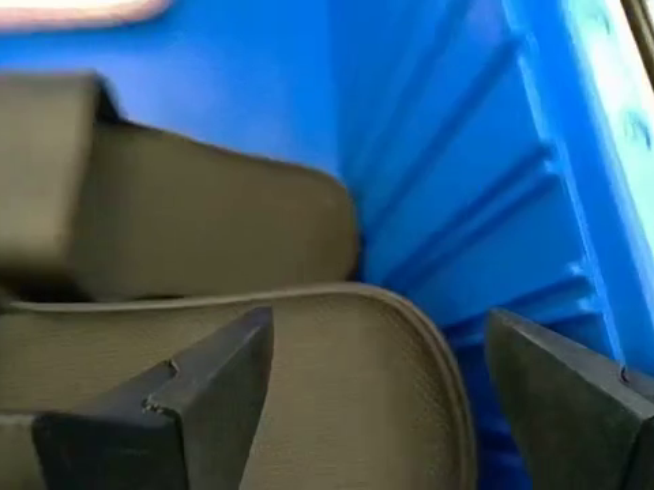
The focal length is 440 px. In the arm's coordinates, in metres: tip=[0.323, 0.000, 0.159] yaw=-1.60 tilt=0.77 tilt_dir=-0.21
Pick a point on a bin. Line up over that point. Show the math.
Bin: pixel (474, 108)
Going straight down, the gripper lands at: (351, 354)
Error right in the picture ≈ 0.032 m
Error up in the picture ≈ 0.070 m
Picture right, in the arm's axes = (cos(yaw), sin(yaw)) = (cos(-1.60), sin(-1.60)) = (-0.029, -1.000)
Picture up, in the arm's axes = (-sin(yaw), cos(yaw)) = (1.000, -0.029)
Move = error right × picture right + error up × picture up = 0.032 × (-0.029, -1.000) + 0.070 × (1.000, -0.029) = (0.069, -0.034) m
Goal = tip + move = (0.323, 0.000) + (0.069, -0.034) = (0.392, -0.034) m
Length of the move = √(0.069² + (-0.034)²) = 0.077 m
Lined up before moving (within 0.02 m)? 0.077 ≥ 0.02, so no
